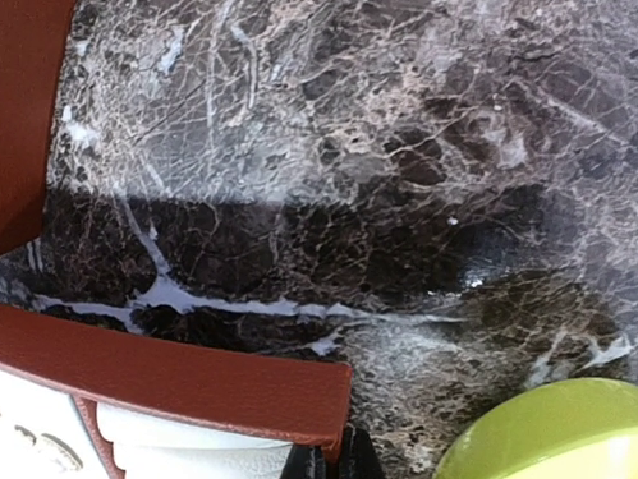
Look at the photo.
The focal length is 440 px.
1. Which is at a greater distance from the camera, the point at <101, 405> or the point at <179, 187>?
the point at <179, 187>
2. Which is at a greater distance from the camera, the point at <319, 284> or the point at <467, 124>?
the point at <319, 284>
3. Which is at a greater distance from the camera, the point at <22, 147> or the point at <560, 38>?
the point at <22, 147>
